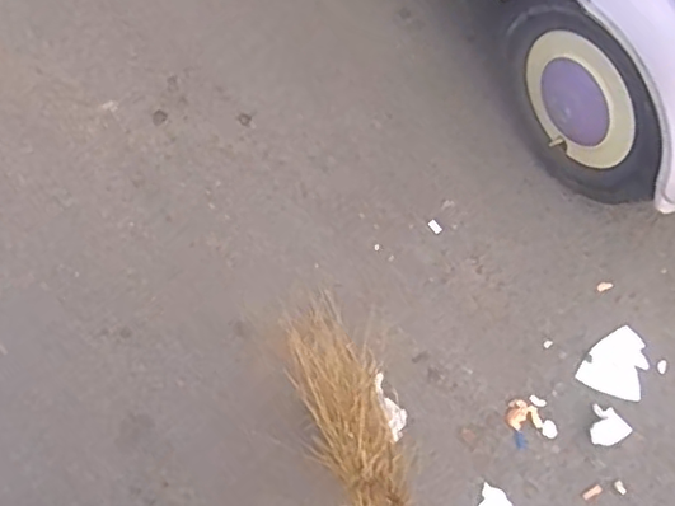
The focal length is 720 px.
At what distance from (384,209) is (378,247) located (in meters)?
0.084

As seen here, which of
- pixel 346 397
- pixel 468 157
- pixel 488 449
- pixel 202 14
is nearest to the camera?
pixel 346 397

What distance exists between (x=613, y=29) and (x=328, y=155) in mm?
593

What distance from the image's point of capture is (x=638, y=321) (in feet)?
4.275

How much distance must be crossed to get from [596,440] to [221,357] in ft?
2.154

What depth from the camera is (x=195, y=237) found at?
53.84 inches

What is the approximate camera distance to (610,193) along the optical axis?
49.40 inches

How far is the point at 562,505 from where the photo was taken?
1175 millimetres

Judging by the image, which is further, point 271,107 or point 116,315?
point 271,107

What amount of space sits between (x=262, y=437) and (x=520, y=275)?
0.556 meters

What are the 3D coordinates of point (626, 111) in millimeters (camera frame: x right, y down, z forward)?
(473, -232, 1168)

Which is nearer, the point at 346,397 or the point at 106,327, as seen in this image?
the point at 346,397

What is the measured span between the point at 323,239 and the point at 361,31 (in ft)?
1.599

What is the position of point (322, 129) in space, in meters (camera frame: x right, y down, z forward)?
(-0.031, -0.250, 1.447)

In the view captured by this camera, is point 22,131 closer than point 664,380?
No

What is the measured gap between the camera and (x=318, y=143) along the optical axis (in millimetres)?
1437

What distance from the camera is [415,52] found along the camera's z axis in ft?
4.991

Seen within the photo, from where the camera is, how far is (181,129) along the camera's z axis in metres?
1.443

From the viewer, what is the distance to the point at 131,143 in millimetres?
1425

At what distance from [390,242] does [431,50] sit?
1.508 ft

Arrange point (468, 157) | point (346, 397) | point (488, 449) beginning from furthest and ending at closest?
point (468, 157), point (488, 449), point (346, 397)

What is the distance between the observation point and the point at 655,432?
1.222 meters

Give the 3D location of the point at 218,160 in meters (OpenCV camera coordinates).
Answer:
(-0.236, -0.182, 1.424)
